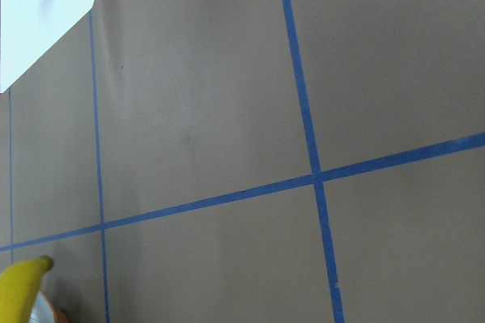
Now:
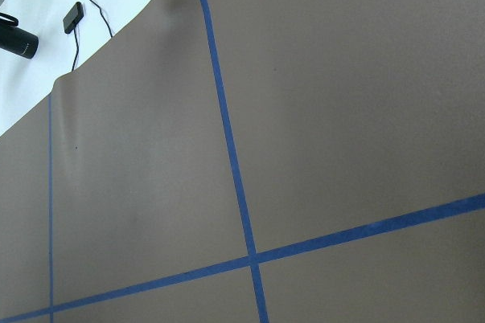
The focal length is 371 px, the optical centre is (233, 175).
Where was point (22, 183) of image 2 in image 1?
[66, 105]
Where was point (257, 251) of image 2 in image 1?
[322, 170]
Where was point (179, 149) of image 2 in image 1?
[237, 65]
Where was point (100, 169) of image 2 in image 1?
[148, 89]
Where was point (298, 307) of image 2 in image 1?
[366, 223]
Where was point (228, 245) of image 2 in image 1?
[290, 164]
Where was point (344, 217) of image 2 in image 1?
[425, 133]
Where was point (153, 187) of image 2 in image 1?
[207, 106]
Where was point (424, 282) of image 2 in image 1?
out of view
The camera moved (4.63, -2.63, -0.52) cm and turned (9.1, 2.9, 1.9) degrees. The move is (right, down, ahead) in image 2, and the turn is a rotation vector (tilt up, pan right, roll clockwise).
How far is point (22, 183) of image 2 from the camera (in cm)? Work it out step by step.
Match in image 1: (66, 105)
Lens distortion: small
With the camera's turn undone = (66, 105) rotated by (-9.1, -2.9, -1.9) degrees = (44, 170)
Shift in x = 44 − 22 = 22 px
Pixels from centre = 44 − 233 = -189 px
Depth = (focal length × move right − pixels from centre × move ahead) / shift = (371 × 4.63 − (-189) × (-0.52)) / 22 = (1717.73 − 98.28) / 22 = 1619.45 / 22 = 73.6 cm
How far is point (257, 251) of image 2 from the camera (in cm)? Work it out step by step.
Match in image 1: (322, 170)
Lens distortion: small
With the camera's turn undone = (322, 170) rotated by (-9.1, -2.9, -1.9) degrees = (304, 226)
Shift in x = 304 − 257 = 47 px
Pixels from centre = 304 − 233 = 71 px
Depth = (focal length × move right − pixels from centre × move ahead) / shift = (371 × 4.63 − 71 × (-0.52)) / 47 = (1717.73 − (-36.92)) / 47 = 1754.65 / 47 = 37.3 cm
